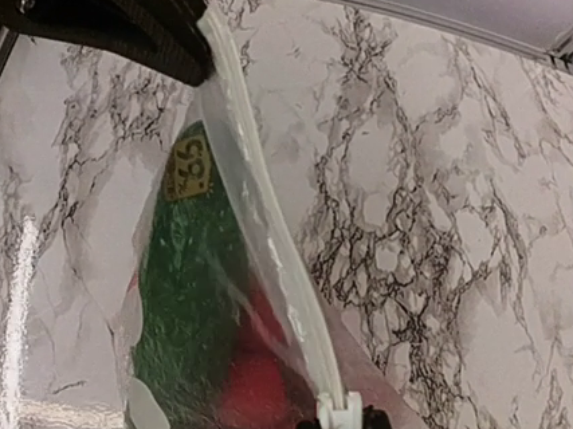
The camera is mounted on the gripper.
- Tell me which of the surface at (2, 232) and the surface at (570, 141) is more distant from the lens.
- the surface at (570, 141)
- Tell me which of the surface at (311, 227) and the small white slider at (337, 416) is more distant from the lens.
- the surface at (311, 227)
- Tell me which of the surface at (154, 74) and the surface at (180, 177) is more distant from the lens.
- the surface at (154, 74)
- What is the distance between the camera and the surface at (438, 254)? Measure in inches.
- roughly 15.6 in
